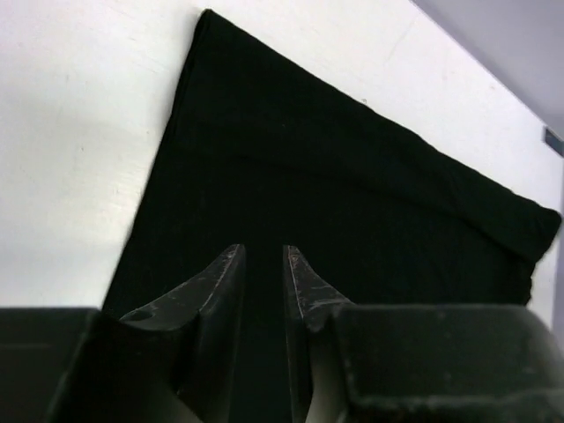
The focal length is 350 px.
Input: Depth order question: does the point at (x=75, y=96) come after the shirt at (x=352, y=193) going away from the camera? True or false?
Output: False
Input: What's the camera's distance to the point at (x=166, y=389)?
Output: About 6.2 cm
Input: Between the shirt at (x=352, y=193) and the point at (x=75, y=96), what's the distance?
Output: About 28.2 cm
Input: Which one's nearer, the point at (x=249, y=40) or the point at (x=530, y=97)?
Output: The point at (x=249, y=40)
